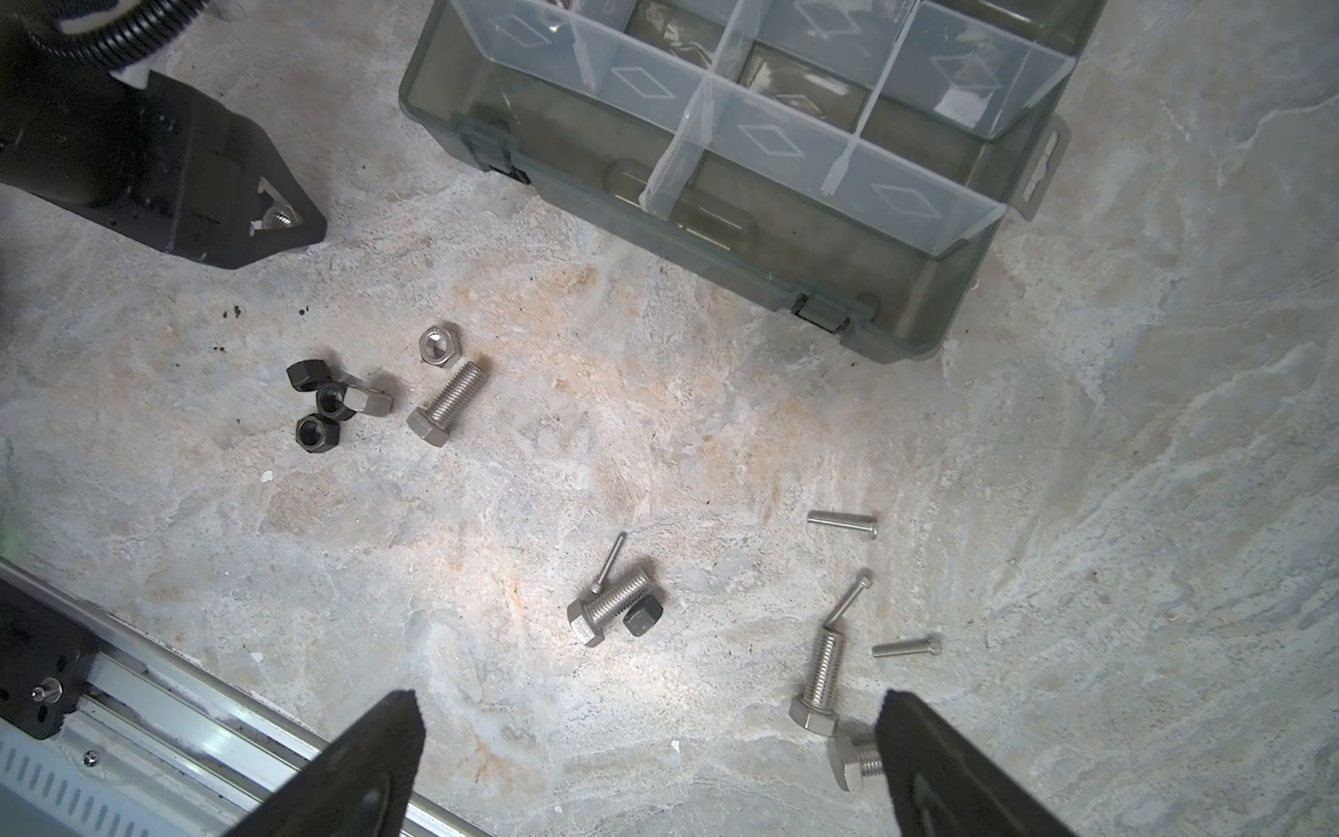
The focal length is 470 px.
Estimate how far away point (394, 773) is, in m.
0.08
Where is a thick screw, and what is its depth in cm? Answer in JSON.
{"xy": [588, 617], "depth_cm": 26.5}
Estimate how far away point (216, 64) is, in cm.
31.1
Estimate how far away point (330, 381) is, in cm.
29.6
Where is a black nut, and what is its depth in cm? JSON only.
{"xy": [318, 431], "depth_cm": 30.2}
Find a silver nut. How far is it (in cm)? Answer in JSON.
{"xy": [439, 344], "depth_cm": 29.4}
